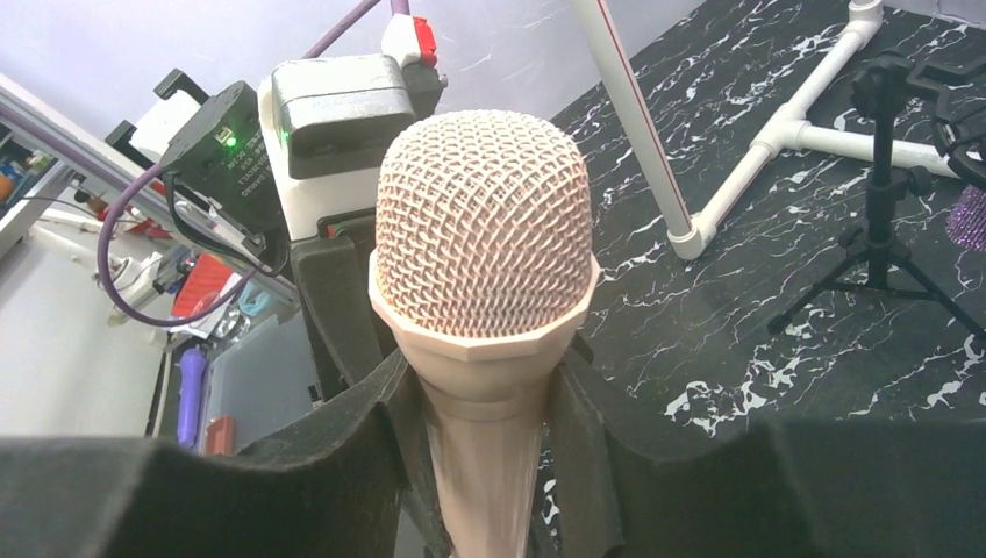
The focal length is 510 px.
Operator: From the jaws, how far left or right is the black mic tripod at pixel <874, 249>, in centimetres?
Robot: 32 right
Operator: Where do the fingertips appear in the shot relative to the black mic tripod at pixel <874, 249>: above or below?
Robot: below
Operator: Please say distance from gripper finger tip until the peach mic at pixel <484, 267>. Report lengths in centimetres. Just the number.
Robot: 6
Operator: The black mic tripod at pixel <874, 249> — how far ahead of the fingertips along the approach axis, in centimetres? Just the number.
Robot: 20
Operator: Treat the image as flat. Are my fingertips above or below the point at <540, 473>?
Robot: above
